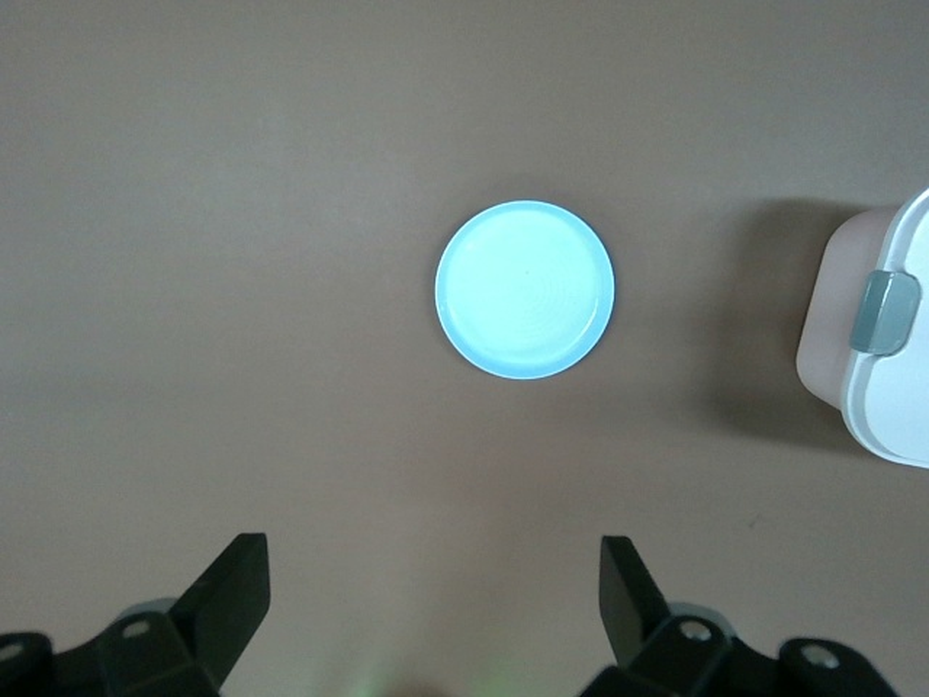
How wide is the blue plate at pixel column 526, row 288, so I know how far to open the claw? roughly 18.8 centimeters
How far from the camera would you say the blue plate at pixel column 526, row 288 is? roughly 59.6 centimeters
